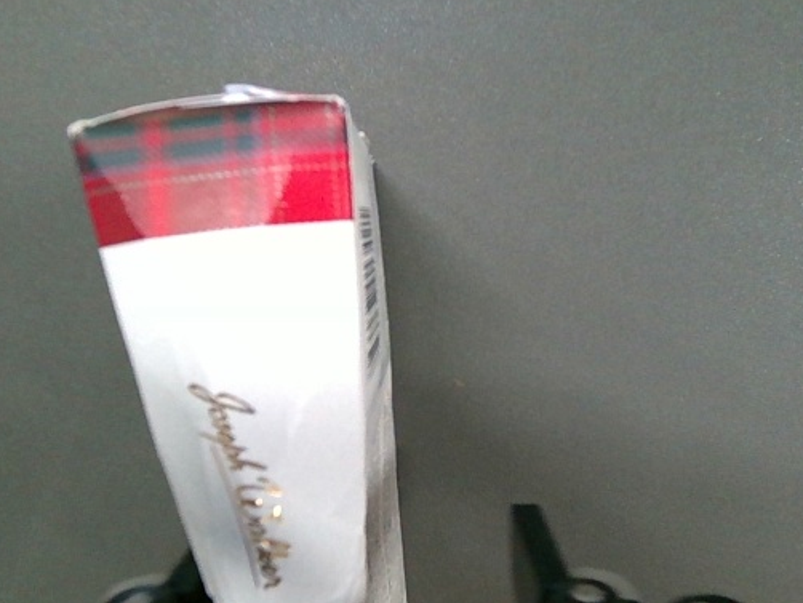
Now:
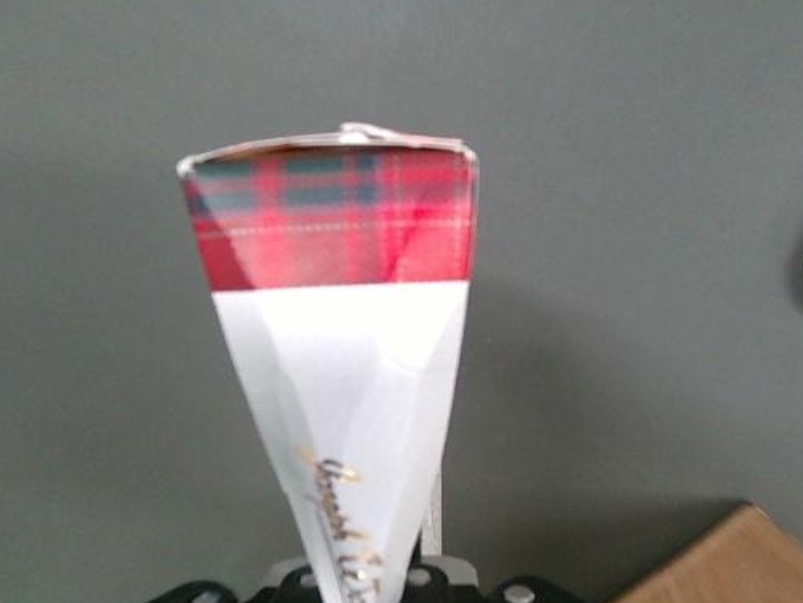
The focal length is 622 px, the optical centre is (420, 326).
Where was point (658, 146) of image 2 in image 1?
out of view
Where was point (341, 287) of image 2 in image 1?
moved
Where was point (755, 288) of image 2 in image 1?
out of view
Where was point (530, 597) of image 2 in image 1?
on the gripper
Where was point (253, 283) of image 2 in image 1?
moved
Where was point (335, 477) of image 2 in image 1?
moved
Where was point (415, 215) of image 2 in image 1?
moved
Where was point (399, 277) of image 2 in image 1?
moved
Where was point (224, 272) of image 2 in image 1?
moved
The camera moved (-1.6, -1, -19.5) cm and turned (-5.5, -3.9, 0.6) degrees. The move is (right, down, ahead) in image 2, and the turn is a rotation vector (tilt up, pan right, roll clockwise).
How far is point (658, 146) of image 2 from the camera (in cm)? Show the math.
In image 1: out of view, so can't triangulate
Depth ~ 35.7 cm
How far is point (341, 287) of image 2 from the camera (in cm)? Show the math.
In image 1: it moved, so can't triangulate
Depth ~ 9.9 cm
